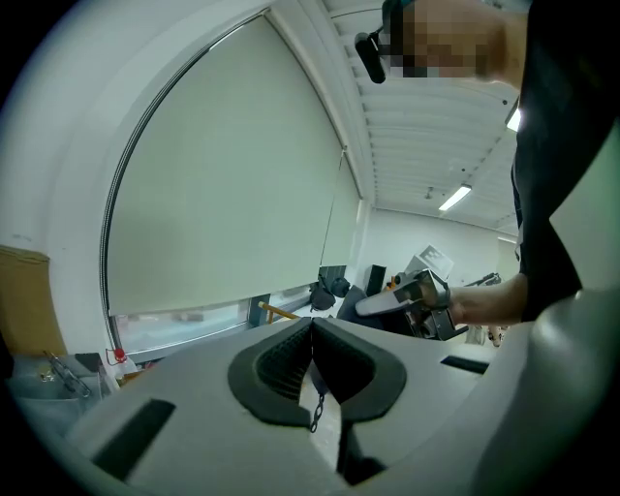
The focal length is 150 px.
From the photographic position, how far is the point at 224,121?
1.639 feet

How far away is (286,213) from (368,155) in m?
2.331

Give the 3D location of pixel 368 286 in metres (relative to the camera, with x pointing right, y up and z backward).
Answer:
(1.534, -1.075, -3.577)

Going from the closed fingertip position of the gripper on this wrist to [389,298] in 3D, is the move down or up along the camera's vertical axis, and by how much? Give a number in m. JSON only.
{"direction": "down", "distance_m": 0.027}

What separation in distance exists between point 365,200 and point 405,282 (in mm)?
3975

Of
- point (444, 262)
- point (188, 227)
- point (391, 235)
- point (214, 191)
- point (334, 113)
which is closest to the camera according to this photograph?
point (444, 262)

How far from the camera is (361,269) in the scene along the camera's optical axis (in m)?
3.794

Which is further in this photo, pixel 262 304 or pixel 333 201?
pixel 333 201

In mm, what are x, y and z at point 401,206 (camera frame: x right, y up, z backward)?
(2635, 1099, -3725)

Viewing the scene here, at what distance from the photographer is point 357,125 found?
67.19 inches

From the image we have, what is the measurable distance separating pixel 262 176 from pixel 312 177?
63.7cm

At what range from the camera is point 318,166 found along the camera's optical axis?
136.0cm

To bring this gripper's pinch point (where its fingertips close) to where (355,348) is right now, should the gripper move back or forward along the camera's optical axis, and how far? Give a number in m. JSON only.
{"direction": "back", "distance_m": 0.046}

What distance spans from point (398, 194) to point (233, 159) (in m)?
3.888

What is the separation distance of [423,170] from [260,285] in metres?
3.184

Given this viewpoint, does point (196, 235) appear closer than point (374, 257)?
Yes

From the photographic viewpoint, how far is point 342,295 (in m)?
2.517

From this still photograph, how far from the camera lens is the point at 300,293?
189.2cm

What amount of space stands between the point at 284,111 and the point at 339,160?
50.15 inches

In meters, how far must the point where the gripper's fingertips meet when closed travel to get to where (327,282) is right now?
2.324

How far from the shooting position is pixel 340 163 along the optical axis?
1.949 m

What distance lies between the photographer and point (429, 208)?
3231 millimetres

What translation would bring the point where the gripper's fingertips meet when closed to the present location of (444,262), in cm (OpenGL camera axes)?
(23.1, 2.3, -9.5)

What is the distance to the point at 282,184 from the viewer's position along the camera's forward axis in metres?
0.949

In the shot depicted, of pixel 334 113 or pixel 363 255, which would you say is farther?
pixel 363 255

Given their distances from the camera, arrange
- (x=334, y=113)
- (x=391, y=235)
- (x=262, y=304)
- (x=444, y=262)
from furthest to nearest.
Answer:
1. (x=391, y=235)
2. (x=334, y=113)
3. (x=262, y=304)
4. (x=444, y=262)

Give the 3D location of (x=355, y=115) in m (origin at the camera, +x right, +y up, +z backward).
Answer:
(0.615, 1.755, -1.549)
